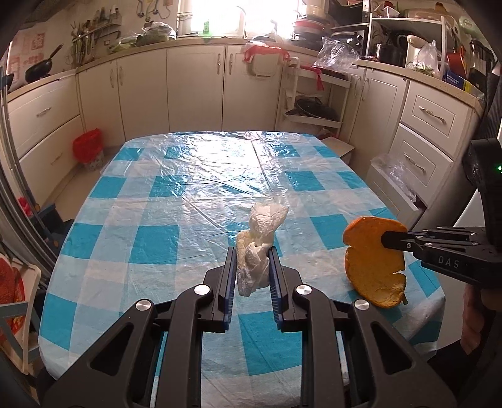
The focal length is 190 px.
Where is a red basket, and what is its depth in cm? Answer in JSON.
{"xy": [88, 145], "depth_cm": 88.5}
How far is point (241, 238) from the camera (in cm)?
12.5
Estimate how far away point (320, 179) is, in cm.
31.6
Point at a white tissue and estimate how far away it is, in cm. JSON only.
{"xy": [255, 241], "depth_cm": 12.0}
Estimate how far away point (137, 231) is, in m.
0.200
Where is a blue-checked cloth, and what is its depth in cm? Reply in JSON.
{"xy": [161, 218], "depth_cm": 22.0}
